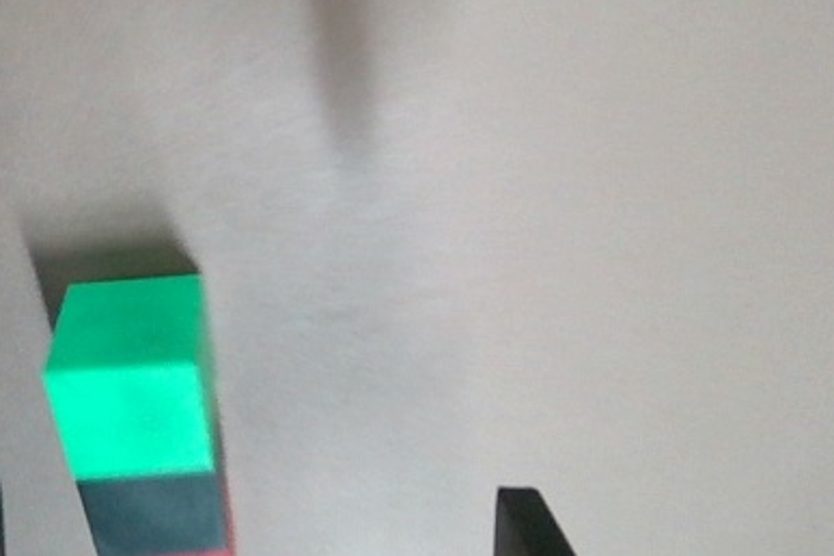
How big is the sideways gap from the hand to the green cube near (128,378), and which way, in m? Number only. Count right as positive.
-0.027
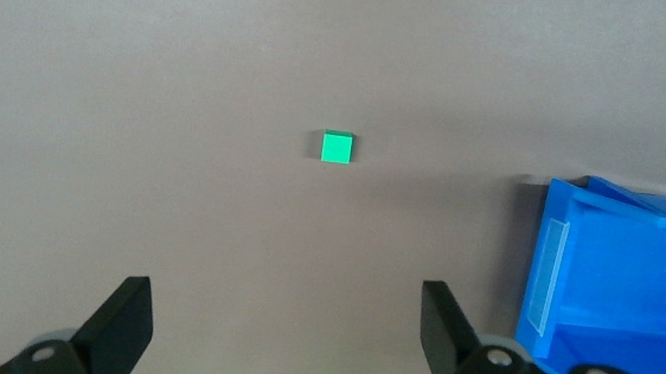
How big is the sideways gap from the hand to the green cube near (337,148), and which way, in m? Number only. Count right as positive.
0.036
